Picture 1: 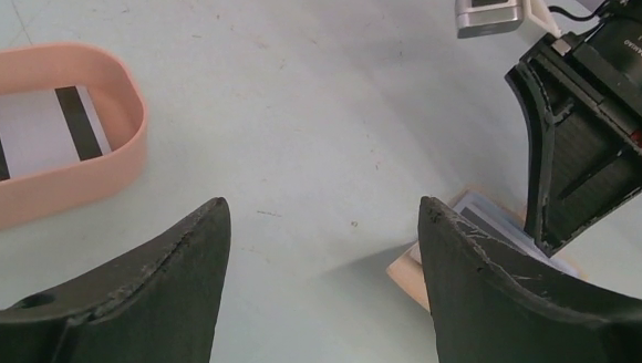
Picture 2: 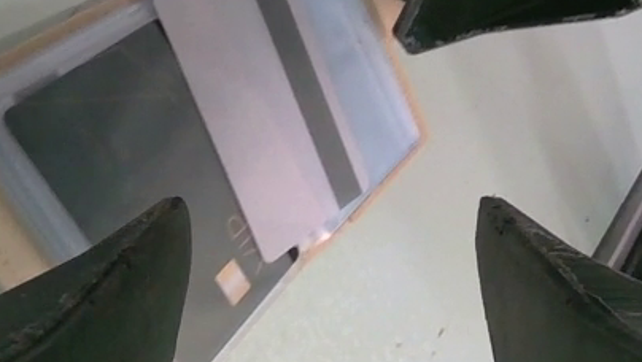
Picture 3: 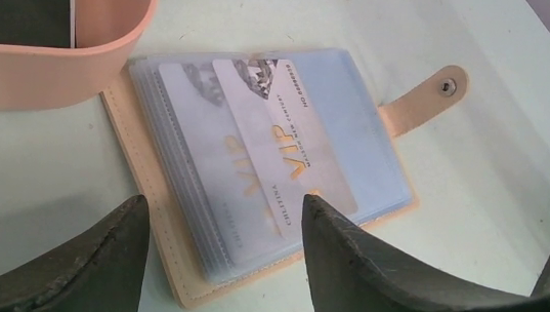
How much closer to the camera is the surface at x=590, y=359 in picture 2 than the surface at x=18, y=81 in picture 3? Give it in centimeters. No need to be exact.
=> 5 centimeters
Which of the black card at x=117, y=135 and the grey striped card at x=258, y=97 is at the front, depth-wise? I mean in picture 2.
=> the black card
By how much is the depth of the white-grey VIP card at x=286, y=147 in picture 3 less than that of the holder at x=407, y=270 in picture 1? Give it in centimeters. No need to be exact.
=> 7 centimeters
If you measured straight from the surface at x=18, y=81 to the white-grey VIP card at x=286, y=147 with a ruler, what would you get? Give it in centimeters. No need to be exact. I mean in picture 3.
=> 11 centimeters
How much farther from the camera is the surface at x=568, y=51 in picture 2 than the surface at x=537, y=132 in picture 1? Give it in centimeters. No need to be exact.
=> 7 centimeters
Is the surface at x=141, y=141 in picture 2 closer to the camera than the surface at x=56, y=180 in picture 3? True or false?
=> false
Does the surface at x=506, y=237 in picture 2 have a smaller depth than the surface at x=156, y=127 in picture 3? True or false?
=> true
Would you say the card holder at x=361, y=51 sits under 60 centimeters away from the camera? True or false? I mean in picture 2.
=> true
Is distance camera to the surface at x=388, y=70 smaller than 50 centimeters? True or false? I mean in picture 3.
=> true
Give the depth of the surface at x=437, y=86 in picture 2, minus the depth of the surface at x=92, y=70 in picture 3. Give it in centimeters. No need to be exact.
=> 14 centimeters
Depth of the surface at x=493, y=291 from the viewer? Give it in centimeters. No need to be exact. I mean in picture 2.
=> 13 centimeters
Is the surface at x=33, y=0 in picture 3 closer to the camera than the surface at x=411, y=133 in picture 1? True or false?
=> true
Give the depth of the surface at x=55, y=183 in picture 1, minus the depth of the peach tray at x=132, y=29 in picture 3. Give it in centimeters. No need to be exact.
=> 10 centimeters
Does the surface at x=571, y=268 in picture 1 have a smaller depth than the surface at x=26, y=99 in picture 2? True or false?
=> false
